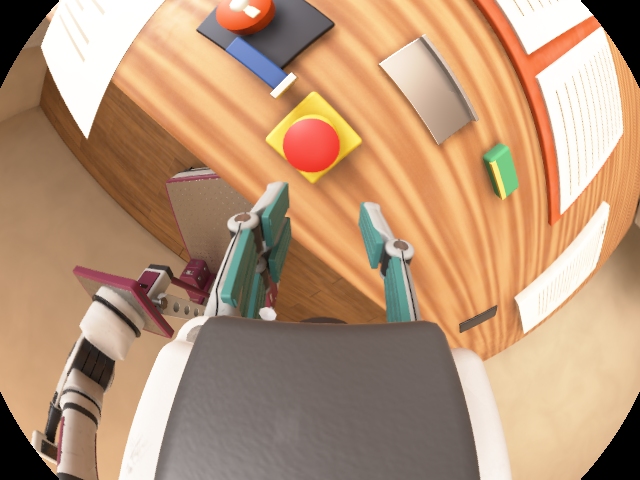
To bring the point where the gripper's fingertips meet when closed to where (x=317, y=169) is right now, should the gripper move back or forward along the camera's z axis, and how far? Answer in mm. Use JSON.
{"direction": "forward", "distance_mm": 88}

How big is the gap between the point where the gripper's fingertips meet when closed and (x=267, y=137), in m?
0.178

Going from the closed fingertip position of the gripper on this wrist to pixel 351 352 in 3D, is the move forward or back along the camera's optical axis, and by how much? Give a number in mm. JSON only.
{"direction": "back", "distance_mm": 113}

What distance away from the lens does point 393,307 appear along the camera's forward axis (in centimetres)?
7.8

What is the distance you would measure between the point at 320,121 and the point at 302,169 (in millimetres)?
56

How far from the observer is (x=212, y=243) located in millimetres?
1049

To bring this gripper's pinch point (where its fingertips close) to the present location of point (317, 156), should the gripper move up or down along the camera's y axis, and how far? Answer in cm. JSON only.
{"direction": "up", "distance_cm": 7.7}

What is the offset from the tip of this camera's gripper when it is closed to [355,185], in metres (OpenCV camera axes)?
(0.050, -0.071, 0.173)

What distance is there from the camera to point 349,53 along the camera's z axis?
0.194 metres

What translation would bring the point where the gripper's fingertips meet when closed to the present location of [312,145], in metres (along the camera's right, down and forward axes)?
(-0.010, -0.086, 0.069)

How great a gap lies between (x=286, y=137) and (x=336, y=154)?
5.5 centimetres

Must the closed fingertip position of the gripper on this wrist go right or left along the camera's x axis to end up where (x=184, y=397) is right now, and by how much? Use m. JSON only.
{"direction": "left", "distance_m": 0.016}

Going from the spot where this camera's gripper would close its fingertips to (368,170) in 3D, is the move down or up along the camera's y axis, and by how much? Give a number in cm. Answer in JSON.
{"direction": "up", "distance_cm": 9.1}

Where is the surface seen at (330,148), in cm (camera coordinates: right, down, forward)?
(1.1, -9.3, 20.4)

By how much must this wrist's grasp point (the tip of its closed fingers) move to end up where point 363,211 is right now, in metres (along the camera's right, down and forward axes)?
(0.025, -0.009, 0.001)

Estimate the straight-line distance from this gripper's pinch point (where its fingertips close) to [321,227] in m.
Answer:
0.218

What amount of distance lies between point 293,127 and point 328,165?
5.5 cm

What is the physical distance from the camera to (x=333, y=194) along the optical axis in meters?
0.315

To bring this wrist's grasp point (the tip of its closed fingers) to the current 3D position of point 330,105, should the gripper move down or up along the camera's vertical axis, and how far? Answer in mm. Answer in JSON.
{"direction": "up", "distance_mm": 165}

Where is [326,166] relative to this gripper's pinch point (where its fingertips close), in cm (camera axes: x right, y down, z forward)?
(0.4, -6.9, 8.6)
